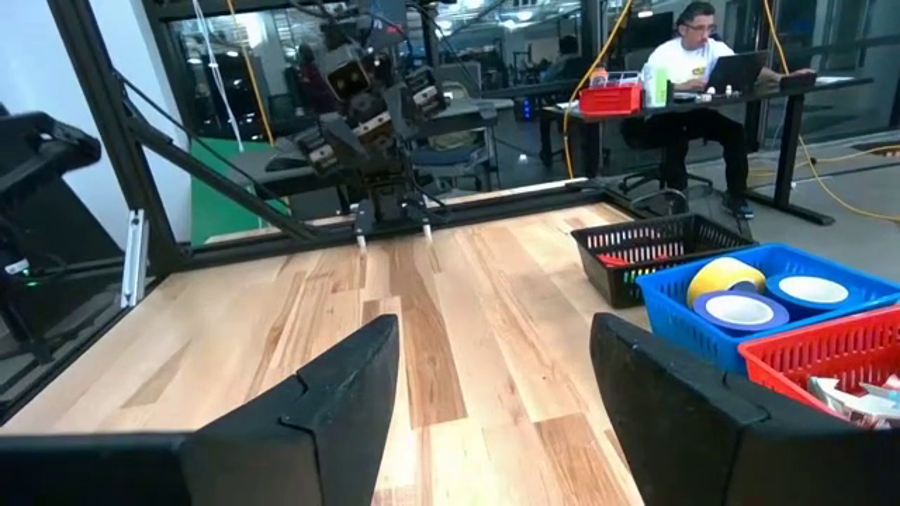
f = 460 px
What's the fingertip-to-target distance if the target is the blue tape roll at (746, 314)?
About 302 mm.

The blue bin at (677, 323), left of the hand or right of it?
Confirmed: right.

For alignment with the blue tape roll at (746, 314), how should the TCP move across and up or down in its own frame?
To line the gripper up with the blue tape roll at (746, 314) in its own frame, it should move 201 mm to the right and 102 mm down.

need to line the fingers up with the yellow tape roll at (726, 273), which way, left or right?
Right for the yellow tape roll at (726, 273).

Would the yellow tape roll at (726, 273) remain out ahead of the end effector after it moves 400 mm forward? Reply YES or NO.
NO

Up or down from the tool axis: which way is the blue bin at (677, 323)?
For pointing at the blue bin at (677, 323), the required vertical shift in gripper coordinates is down.

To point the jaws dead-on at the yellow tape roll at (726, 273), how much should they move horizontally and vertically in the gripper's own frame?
It's 213 mm to the right and 91 mm down in the gripper's frame.

